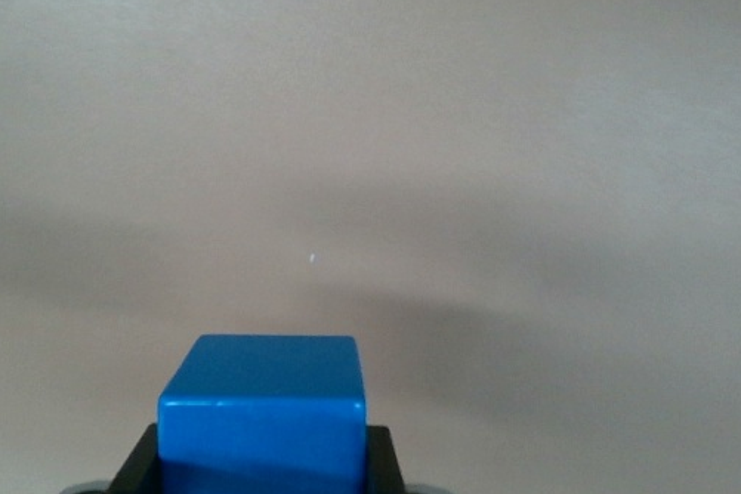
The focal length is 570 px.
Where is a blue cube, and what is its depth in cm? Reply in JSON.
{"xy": [264, 476], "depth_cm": 13.3}
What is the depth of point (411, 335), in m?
0.343
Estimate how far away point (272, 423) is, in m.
0.131
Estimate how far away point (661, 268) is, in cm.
32.8
